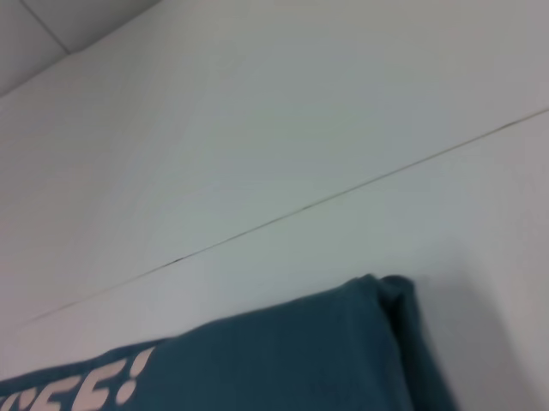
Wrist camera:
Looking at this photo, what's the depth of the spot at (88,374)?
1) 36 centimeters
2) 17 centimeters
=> 1
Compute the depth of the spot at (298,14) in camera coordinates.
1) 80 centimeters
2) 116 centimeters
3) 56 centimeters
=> 3
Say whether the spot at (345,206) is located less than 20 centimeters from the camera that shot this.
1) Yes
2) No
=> 2
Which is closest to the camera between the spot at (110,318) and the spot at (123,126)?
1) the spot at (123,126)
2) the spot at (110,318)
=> 2
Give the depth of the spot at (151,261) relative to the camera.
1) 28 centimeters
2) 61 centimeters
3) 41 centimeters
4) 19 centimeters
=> 3
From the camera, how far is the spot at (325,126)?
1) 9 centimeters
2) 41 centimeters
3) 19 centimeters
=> 2
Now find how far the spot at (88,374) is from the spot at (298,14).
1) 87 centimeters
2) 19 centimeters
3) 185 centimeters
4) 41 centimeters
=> 4
